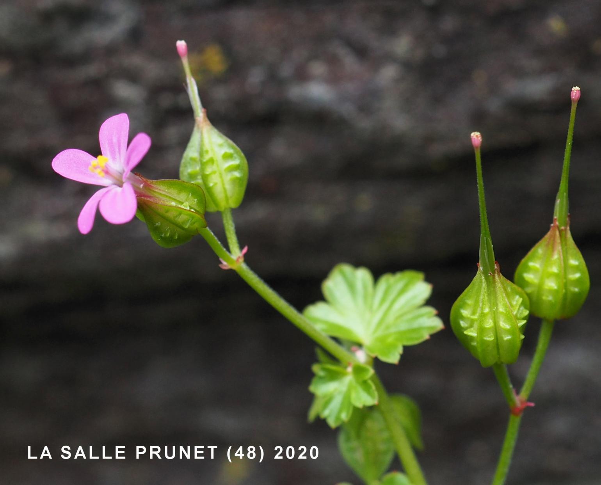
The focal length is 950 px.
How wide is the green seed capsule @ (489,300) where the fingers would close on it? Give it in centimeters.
0.5 cm

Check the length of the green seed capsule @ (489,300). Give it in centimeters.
1.5 cm

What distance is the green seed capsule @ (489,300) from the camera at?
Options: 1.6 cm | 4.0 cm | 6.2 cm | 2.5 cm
6.2 cm

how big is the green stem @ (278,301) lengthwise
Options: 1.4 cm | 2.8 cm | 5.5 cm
1.4 cm

